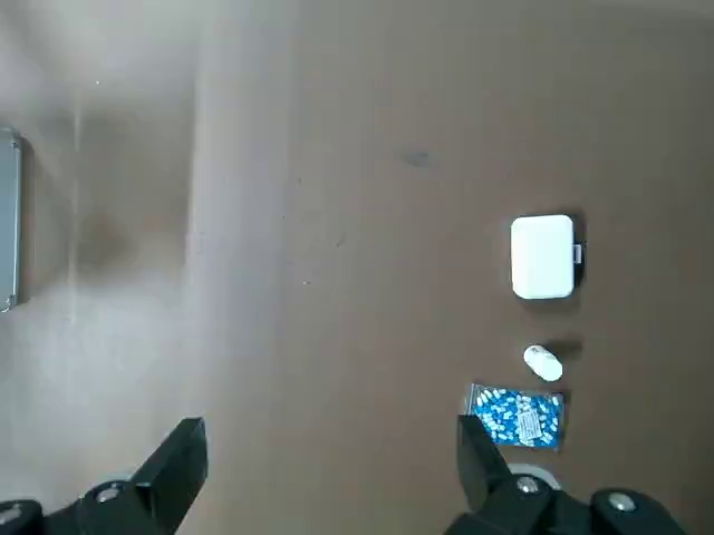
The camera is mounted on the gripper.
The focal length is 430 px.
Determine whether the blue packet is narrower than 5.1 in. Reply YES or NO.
YES
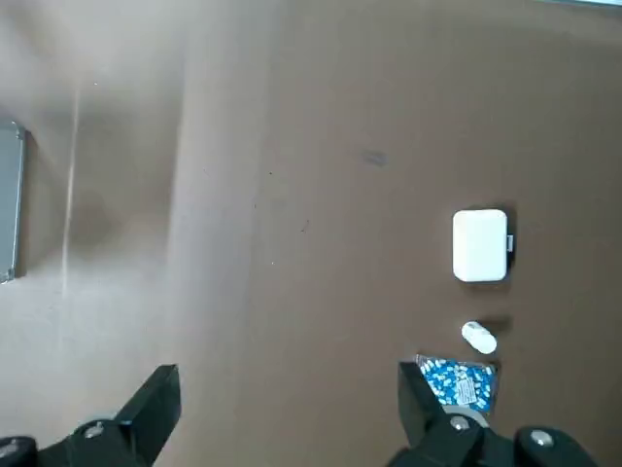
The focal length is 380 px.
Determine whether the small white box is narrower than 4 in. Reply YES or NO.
YES
